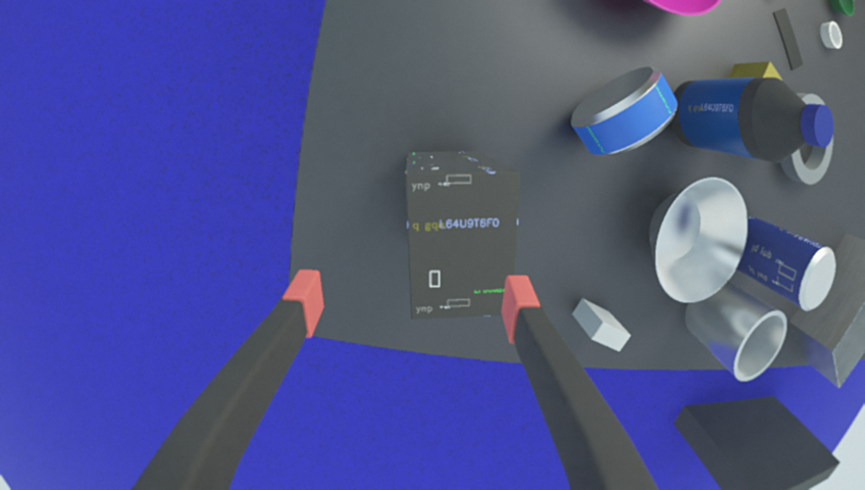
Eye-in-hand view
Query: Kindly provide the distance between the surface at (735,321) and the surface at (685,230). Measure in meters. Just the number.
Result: 0.11
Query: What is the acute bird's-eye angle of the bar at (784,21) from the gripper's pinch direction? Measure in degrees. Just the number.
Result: 60
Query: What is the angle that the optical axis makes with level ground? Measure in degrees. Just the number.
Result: 72
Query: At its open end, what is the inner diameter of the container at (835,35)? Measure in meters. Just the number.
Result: 0.03
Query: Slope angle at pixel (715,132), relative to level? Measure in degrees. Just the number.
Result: 90
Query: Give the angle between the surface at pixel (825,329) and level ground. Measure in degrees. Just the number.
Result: 90
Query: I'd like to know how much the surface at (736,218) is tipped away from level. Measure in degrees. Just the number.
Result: 65
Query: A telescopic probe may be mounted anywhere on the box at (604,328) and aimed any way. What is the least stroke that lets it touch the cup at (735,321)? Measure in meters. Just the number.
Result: 0.11
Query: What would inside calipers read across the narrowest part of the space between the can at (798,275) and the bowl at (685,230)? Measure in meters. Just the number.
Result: 0.03
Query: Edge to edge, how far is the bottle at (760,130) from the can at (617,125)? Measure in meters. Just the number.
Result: 0.04
